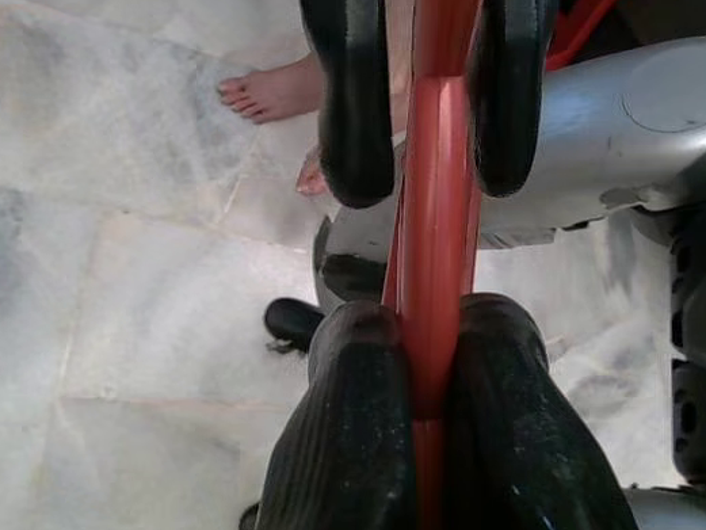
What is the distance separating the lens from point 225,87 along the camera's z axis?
0.94 meters

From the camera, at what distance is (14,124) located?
836 mm

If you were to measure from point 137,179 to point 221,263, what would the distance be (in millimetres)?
180

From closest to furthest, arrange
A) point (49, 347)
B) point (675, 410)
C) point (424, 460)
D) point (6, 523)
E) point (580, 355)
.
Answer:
point (424, 460) < point (675, 410) < point (6, 523) < point (49, 347) < point (580, 355)

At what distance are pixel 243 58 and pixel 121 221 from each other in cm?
35.8

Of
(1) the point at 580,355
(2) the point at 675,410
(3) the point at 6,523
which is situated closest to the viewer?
(2) the point at 675,410

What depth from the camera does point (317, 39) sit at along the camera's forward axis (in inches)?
3.45

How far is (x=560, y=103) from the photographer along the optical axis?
11.63 inches

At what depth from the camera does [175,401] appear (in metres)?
0.75

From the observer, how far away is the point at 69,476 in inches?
27.41

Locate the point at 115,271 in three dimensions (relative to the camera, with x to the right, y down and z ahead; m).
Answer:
(-0.334, 0.010, 0.794)

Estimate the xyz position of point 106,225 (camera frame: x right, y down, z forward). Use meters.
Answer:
(-0.355, -0.056, 0.814)

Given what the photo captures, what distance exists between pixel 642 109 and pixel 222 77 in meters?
0.80

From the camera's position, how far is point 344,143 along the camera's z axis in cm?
9.1

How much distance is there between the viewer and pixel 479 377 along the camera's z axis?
6.9cm

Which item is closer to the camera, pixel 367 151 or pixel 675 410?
pixel 367 151

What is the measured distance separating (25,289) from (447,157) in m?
0.82

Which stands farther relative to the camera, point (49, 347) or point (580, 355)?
point (580, 355)

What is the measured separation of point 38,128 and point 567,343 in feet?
3.02

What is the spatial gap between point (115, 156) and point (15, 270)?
0.710 ft

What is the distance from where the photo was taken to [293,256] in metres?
0.87

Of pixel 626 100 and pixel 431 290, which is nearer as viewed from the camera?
pixel 431 290

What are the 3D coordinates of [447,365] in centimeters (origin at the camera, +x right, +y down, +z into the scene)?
(1.3, 1.4, 7.6)
